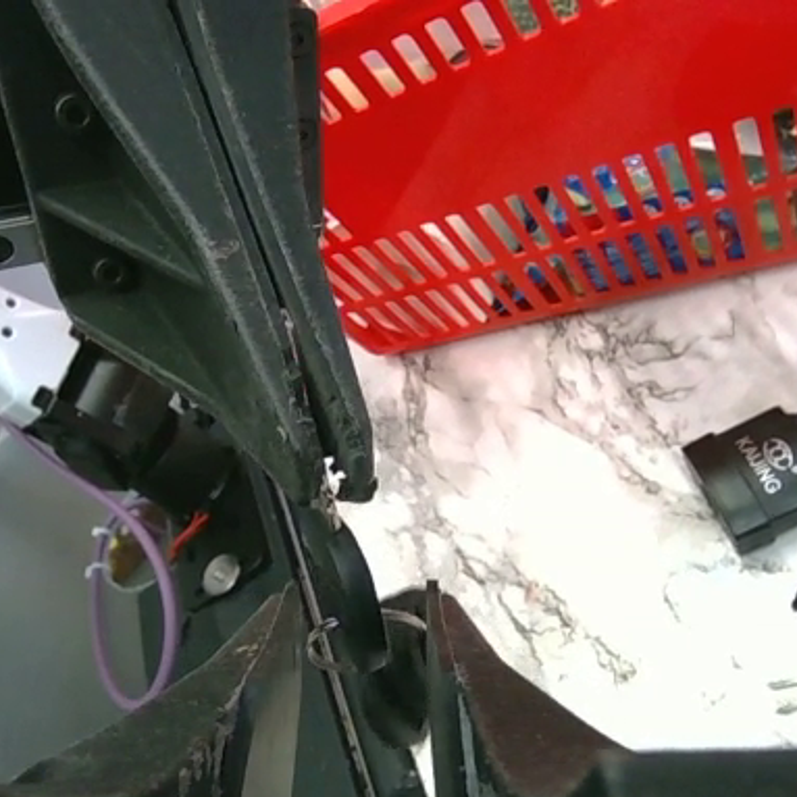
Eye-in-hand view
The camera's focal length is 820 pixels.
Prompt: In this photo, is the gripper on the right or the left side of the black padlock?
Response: left

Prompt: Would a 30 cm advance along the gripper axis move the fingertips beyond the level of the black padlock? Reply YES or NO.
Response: YES

